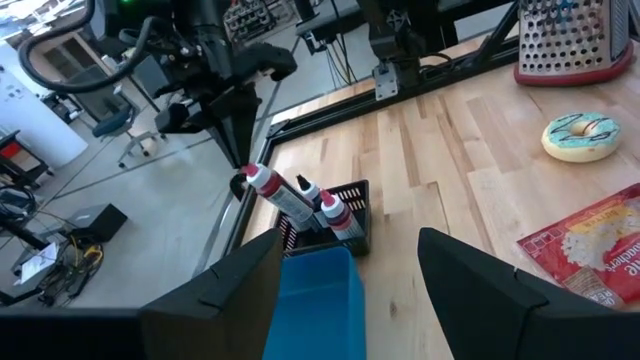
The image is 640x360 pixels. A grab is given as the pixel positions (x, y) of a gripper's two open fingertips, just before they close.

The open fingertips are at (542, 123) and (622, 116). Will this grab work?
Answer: No

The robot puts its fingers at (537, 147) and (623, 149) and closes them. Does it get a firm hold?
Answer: Yes

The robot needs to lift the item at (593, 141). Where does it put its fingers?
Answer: [[539, 144], [624, 141]]

